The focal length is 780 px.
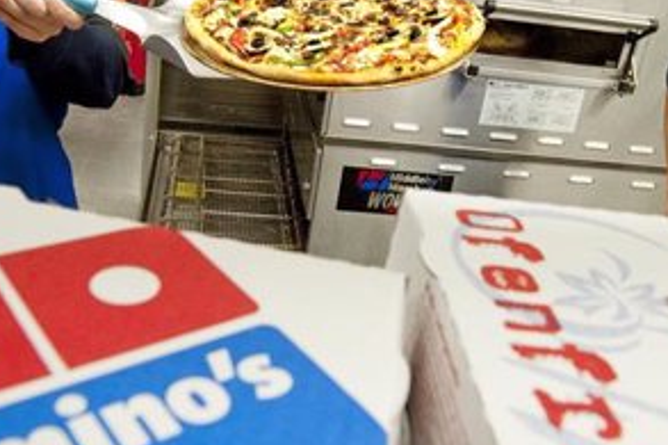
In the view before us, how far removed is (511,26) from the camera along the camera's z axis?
6.54 ft

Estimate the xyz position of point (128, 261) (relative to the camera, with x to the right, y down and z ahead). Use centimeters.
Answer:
(-13, 2, 50)

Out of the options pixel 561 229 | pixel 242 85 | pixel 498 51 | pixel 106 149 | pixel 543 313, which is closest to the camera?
pixel 543 313

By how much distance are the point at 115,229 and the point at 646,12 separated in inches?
72.8

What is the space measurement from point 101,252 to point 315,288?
137mm

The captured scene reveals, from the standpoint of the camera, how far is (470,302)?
1.58 feet

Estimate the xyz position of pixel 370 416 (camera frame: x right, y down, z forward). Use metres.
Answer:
(0.02, 0.10, 0.40)

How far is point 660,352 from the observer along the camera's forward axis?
46 cm

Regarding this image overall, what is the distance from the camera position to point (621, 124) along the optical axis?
2.15 metres

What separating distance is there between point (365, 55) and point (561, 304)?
93cm

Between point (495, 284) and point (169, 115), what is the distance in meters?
2.42

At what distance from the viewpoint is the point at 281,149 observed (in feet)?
9.23

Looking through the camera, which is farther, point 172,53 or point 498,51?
point 498,51

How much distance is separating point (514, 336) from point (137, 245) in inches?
9.7

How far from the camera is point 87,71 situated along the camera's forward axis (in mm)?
1317

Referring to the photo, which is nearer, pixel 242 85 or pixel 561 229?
pixel 561 229

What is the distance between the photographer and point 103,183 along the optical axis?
3.68 metres

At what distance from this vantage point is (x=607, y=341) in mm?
465

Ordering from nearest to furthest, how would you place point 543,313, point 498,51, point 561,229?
point 543,313
point 561,229
point 498,51

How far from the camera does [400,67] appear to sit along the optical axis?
130 cm

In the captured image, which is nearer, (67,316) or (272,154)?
(67,316)

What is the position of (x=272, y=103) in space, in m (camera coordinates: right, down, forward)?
(-0.22, -0.43, 2.83)

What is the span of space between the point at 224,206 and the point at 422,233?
1.92 meters
